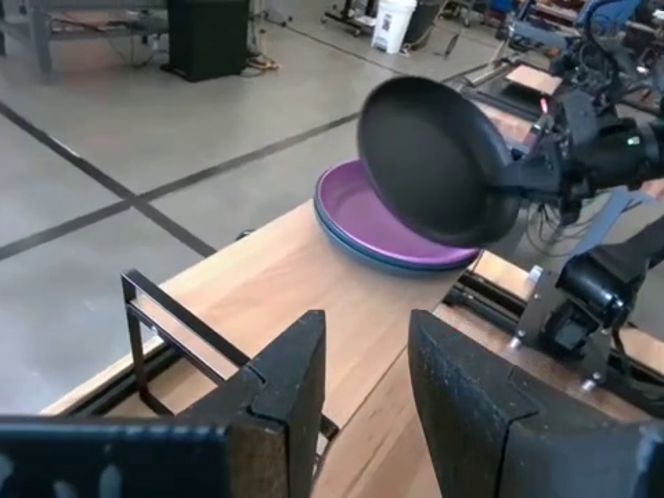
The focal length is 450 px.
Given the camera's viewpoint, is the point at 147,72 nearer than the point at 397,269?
No

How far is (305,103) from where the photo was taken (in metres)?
3.75

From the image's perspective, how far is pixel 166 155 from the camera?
8.513 ft

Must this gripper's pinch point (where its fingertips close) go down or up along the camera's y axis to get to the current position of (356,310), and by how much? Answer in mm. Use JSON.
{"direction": "down", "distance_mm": 37}

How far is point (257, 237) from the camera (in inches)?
18.40

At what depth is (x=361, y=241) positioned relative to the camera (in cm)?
43.7

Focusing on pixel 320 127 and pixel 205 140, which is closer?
pixel 205 140

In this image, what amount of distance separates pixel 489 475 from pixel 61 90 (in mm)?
3609

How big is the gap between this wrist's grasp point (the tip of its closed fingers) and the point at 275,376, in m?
0.04

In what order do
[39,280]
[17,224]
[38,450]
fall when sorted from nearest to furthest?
[38,450] < [39,280] < [17,224]

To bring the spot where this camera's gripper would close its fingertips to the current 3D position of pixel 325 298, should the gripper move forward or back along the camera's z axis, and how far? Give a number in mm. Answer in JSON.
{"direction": "forward", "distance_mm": 308}

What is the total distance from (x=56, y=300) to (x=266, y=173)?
138.4 centimetres

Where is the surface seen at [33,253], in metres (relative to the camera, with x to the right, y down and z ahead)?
(-1.186, 0.019, 1.768)

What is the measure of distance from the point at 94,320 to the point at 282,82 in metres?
3.06

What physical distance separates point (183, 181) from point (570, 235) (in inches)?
88.47

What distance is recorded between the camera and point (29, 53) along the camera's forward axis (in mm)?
3341

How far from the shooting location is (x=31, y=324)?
1.51 m

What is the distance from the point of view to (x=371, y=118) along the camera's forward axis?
1.480ft

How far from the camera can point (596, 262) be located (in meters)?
0.57

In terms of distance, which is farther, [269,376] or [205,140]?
[205,140]

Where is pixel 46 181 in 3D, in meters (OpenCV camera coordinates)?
(-1.388, -0.326, 2.161)

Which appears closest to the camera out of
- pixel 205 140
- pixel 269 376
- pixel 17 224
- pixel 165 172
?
pixel 269 376

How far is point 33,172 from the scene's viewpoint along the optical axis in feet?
7.22

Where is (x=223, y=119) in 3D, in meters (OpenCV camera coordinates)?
(-0.761, -0.905, 3.140)

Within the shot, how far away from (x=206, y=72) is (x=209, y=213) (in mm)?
1949

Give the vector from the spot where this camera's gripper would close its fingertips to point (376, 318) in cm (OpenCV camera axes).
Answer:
(3.1, 4.4, 30.1)

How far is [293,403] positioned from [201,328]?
0.27 m
